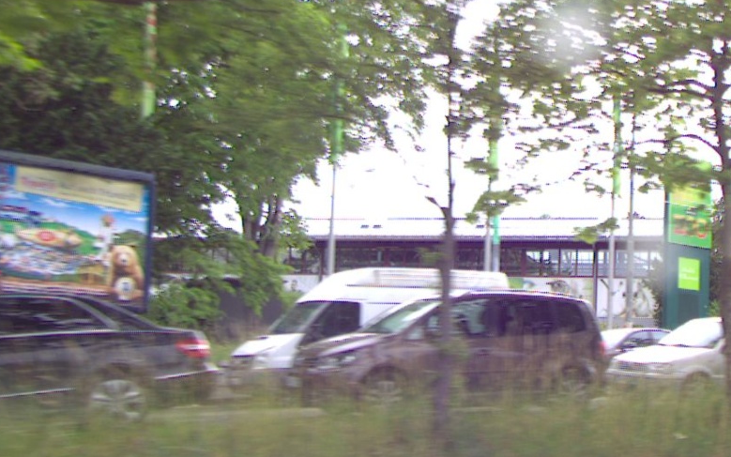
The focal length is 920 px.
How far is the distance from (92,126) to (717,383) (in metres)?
13.8

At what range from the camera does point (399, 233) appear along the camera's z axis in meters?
60.1

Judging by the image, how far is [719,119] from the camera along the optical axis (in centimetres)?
1224

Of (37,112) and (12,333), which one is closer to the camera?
(12,333)

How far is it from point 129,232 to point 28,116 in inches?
114

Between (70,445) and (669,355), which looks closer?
(70,445)

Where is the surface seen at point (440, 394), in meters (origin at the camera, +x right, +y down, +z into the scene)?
(0.79, 1.66, 9.49)

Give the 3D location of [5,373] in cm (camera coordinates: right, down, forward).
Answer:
(-321, 128, 871)

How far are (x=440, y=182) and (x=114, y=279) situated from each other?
12.1m

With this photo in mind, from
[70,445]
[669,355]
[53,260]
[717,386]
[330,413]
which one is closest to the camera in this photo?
[70,445]

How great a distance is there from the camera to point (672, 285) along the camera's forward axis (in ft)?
97.8

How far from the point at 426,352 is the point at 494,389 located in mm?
1109

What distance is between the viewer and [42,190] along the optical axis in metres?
19.7

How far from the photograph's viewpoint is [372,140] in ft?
29.6

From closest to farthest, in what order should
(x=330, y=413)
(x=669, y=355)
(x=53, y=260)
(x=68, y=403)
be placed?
(x=68, y=403) → (x=330, y=413) → (x=669, y=355) → (x=53, y=260)

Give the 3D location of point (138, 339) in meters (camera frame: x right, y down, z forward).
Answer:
(-2.35, 1.13, 10.00)

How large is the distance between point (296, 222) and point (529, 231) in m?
20.4

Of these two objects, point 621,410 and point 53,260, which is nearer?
point 621,410

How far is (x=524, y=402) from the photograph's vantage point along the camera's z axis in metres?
10.1

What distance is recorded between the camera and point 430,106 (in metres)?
10.0

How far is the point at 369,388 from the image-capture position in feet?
33.3

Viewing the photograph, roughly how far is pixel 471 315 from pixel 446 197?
2.65 meters

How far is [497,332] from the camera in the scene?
35.2ft
